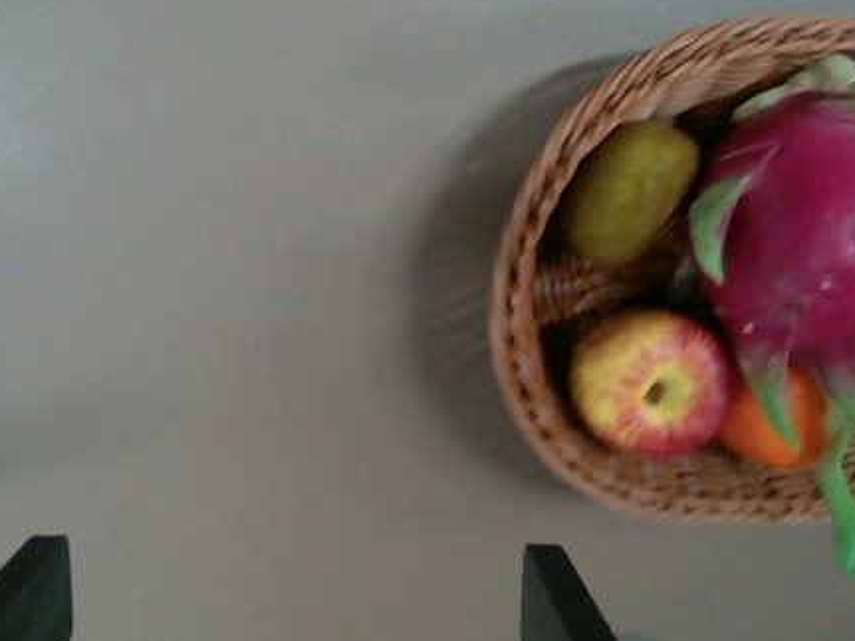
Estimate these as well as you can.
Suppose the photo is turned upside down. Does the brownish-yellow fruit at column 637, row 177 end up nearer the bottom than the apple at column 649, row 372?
Yes
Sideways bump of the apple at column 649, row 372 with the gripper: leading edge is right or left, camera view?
Right
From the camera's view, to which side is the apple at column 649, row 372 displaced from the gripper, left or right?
Right
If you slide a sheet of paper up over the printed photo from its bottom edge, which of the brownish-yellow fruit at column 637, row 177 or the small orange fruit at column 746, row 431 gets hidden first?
The small orange fruit
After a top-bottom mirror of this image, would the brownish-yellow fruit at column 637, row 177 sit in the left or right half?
Right
